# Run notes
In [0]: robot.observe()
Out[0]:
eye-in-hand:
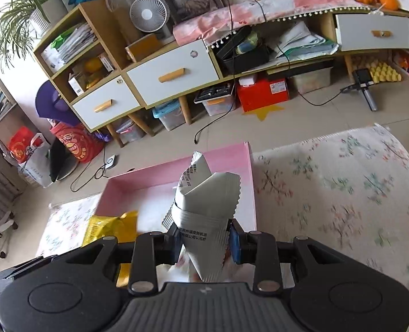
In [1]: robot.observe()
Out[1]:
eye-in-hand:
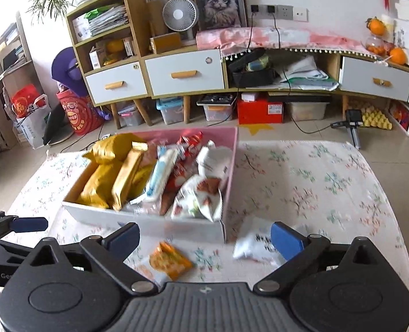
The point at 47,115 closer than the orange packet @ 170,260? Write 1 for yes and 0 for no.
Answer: 0
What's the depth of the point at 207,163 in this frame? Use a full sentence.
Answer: The distance from the camera to the point at 207,163 is 28.5 centimeters.
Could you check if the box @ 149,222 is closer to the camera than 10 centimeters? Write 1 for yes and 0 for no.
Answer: 0
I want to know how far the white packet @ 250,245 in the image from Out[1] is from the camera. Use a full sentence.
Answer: The white packet @ 250,245 in the image from Out[1] has a depth from the camera of 22.2 centimeters.
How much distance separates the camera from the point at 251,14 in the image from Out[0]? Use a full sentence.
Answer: From the lens, the point at 251,14 in the image from Out[0] is about 65.9 centimeters away.
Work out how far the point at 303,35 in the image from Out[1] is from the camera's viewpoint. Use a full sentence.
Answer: From where the picture was taken, the point at 303,35 in the image from Out[1] is about 75.8 centimeters away.
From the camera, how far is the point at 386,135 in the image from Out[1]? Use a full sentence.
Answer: The range from the camera to the point at 386,135 in the image from Out[1] is 84.6 centimeters.
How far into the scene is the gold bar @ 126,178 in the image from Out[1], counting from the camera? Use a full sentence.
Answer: Seen from the camera, the gold bar @ 126,178 in the image from Out[1] lies at a depth of 28.9 centimeters.
